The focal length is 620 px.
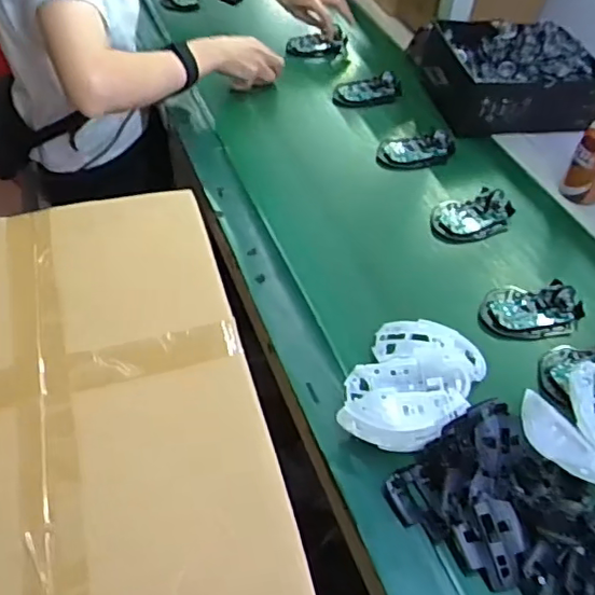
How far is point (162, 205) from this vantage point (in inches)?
27.87

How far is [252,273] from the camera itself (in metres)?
0.702

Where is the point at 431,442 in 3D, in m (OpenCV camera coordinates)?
(0.119, 0.129, 0.538)

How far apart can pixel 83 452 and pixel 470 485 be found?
1.048 ft

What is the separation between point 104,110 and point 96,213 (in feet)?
0.560

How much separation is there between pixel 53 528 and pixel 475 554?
1.064 feet

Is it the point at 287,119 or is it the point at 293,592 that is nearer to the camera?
the point at 293,592

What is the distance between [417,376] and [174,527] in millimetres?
264

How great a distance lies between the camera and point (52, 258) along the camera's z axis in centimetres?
65.0

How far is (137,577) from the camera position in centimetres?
43.3

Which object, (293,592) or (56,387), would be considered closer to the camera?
(293,592)

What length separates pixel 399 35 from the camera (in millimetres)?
1210

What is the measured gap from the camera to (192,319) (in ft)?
1.959

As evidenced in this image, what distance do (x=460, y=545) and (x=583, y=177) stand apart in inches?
23.14

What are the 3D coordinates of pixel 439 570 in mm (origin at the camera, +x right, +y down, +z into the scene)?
(113, 218, 480)

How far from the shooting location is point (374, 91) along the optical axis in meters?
1.012

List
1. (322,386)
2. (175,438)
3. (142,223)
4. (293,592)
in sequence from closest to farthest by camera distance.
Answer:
(293,592) → (175,438) → (322,386) → (142,223)

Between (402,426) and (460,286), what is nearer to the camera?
(402,426)

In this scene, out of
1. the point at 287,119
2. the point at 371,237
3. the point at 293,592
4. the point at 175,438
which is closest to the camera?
the point at 293,592

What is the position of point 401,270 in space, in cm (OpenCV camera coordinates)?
(12.7, -3.3, 74.7)

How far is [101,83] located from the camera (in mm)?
765

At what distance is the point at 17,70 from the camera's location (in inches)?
38.25

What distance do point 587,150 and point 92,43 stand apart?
66.3 cm
